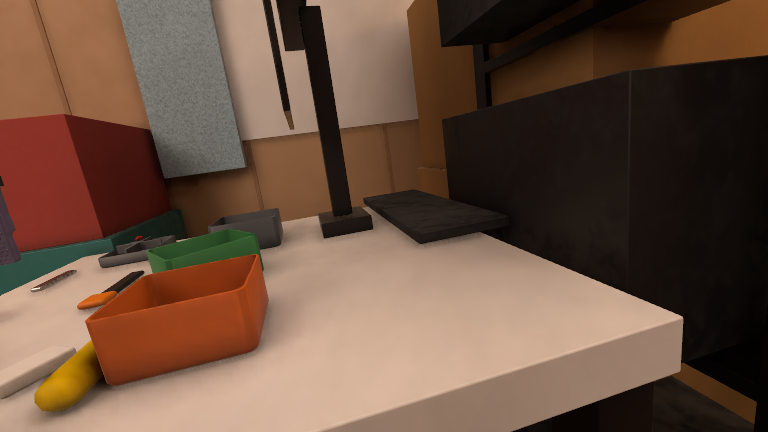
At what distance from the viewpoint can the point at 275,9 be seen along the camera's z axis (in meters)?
1.228

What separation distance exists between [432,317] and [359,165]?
3.783 ft

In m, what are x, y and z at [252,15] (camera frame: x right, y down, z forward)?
(-0.479, -0.730, 1.214)

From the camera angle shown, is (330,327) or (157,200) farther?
(157,200)

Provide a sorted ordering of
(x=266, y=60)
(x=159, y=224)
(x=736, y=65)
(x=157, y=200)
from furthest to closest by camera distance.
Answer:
(x=266, y=60), (x=157, y=200), (x=159, y=224), (x=736, y=65)

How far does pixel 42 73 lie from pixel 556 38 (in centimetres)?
153.6

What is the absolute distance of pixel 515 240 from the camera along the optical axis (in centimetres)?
55.7

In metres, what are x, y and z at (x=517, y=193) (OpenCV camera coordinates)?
(0.212, -0.036, 0.528)

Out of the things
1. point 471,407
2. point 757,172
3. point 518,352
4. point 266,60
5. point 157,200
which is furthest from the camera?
point 266,60

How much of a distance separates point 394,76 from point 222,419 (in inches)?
53.61

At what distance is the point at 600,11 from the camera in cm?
50.4

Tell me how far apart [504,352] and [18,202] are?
3.554 ft

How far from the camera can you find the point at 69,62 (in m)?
1.118

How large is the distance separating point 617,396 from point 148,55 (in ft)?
4.845

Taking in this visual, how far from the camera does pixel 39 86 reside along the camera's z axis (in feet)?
3.639

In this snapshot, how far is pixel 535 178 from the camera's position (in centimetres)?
48.1

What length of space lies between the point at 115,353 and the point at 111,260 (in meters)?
0.502

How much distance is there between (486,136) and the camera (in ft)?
1.920

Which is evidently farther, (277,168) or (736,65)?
(277,168)

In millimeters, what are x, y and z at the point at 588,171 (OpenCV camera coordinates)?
(239, -52, 390)

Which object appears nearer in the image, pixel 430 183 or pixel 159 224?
pixel 159 224

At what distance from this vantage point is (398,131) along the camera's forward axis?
1425 mm

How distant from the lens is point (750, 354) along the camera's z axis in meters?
0.444
